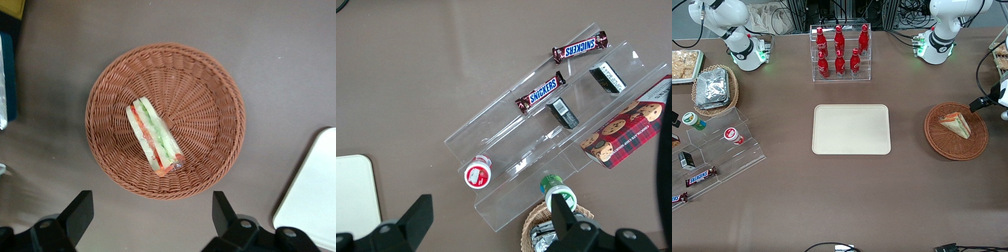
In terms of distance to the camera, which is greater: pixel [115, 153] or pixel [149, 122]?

Pixel [115, 153].

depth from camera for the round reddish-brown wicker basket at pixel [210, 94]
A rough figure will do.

I'd estimate 399mm.

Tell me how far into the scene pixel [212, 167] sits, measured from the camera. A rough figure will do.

402mm, roughly.

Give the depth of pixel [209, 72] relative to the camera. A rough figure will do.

358mm or so.

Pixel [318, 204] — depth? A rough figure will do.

453mm, roughly.

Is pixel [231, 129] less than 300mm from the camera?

no

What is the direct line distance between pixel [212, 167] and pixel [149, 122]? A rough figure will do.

It's about 156mm.

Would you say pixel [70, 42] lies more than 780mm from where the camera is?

no

